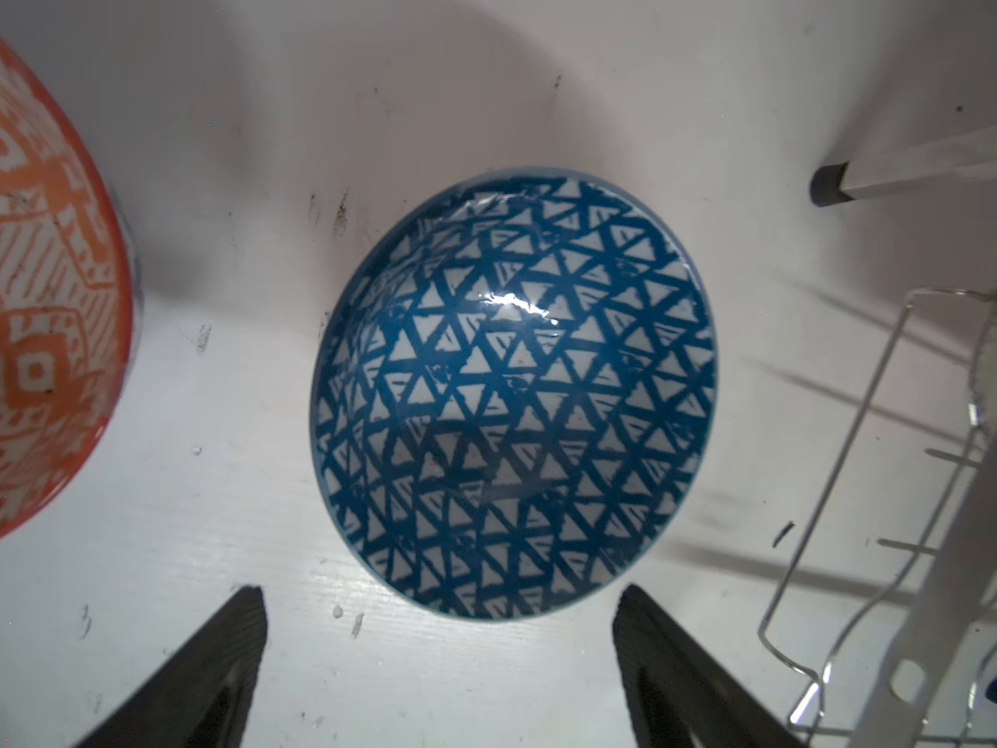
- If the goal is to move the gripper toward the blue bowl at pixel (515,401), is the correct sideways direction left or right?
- right
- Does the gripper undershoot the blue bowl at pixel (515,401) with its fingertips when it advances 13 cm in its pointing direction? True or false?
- false
